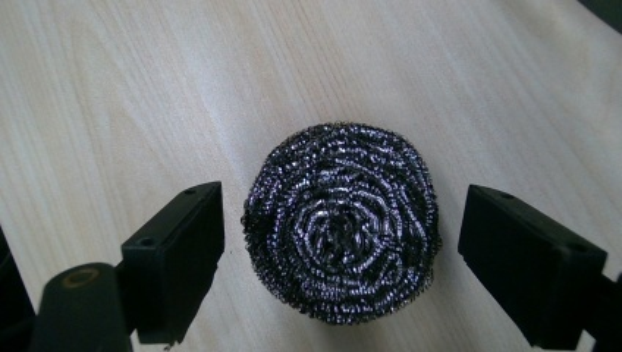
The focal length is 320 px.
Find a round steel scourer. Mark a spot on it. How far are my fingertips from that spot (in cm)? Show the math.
Where the fingertips would meet: pixel (335, 194), depth ≈ 11.2 cm
Round steel scourer: pixel (339, 220), depth ≈ 8.4 cm
Ahead = object depth - fingertip depth = 8.4 - 11.2 = -2.8 cm
Right of the fingertips ≈ -0.1 cm
Down from the fingertips ≈ 0.5 cm
Total distance = √(ahead² + right² + down²) = √((-2.8)² + (-0.1)² + 0.5²) = 2.8 cm
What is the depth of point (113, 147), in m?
0.13
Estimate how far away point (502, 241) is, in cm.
7.7
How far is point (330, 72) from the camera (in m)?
0.12
